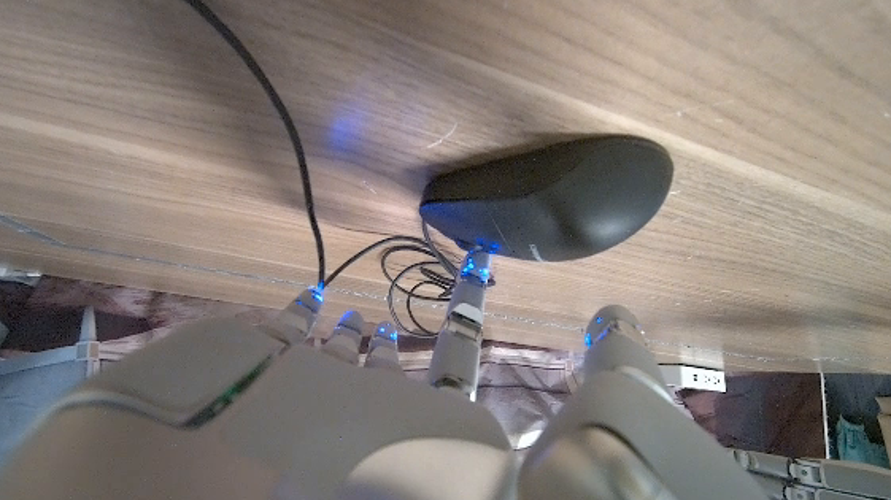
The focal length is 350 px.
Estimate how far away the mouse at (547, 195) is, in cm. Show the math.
Physical span: about 4.3 cm
Edges: (537, 149), (562, 260)
Apparent span = sqrt((562 - 537)^2 + (260 - 149)^2) = 114 px
Depth = focal length * physical span / apparent span = 350 * 4.3 / 114 = 13.2 cm
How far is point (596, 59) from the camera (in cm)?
10.0
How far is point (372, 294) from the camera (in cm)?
44.1
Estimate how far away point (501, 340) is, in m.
0.755
